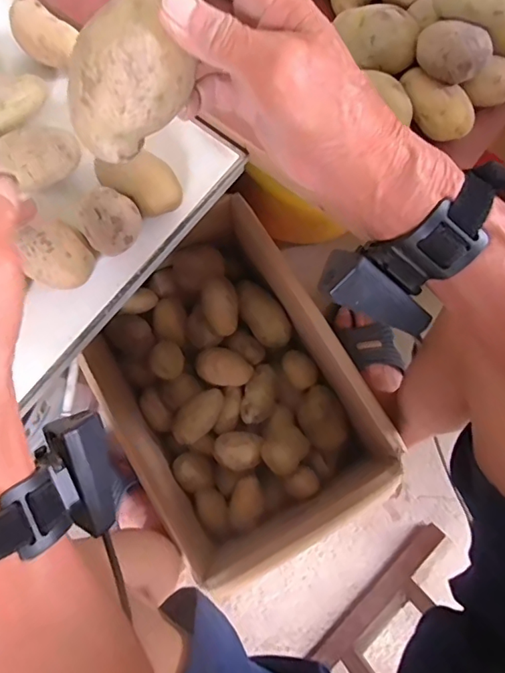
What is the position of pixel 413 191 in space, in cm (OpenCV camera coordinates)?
(8.5, -7.7, 25.6)

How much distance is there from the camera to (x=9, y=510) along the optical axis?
252 millimetres

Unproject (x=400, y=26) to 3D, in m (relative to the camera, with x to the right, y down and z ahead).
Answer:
(0.136, -0.285, 0.430)

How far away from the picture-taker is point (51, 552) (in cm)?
26.7

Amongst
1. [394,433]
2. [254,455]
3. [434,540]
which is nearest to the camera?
[394,433]

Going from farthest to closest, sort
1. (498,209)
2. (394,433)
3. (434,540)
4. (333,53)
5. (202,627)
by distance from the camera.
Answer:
(434,540) > (394,433) > (202,627) > (498,209) > (333,53)

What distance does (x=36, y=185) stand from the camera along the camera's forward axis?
46.0cm

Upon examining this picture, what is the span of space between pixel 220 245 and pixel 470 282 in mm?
510

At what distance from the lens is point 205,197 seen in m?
0.48

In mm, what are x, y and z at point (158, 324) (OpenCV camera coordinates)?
(-139, -22, 737)

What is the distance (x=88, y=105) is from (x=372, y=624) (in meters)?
0.79

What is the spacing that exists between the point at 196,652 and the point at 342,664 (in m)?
0.46

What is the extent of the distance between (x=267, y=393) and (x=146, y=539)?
24.5cm

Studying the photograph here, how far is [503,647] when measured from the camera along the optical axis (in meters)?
0.41

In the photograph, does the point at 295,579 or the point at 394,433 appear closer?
the point at 394,433

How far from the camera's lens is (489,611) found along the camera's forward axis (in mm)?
426

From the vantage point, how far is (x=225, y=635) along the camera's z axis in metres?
0.41

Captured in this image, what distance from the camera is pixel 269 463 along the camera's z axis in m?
0.67

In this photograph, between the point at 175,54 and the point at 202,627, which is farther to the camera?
the point at 202,627

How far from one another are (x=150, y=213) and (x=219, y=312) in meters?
0.25

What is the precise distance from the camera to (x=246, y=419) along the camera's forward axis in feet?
2.31

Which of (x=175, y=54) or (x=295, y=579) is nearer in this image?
(x=175, y=54)

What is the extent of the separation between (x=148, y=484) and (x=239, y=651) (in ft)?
0.73
